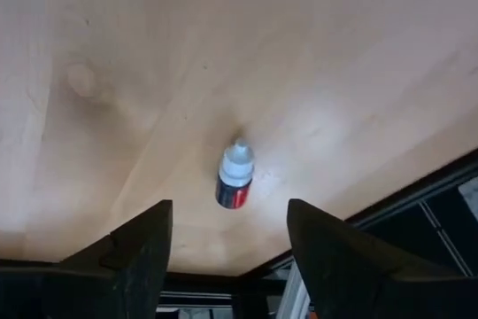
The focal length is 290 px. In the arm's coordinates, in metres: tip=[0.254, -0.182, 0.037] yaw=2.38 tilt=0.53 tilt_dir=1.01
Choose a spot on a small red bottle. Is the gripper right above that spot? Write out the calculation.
Small red bottle: pixel (235, 177)
Where the gripper would land: (213, 128)
Offset right in the image: about 0.010 m
Offset up in the image: about -0.022 m
Image right, in the arm's axes = (cos(yaw), sin(yaw)) = (cos(2.38), sin(2.38)) = (-0.724, 0.690)
Image up, in the arm's axes = (-sin(yaw), cos(yaw)) = (-0.690, -0.724)
Move = offset right * image right + offset up * image up = 0.010 * (-0.724, 0.690) + (-0.022) * (-0.690, -0.724) = (0.008, 0.023) m
Goal = tip + move = (0.254, -0.182) + (0.008, 0.023) = (0.262, -0.159) m
Length of the move = sqrt(0.008^2 + 0.023^2) = 0.024 m
Lined up (within 0.02 m)? 0.024 >= 0.02, so no
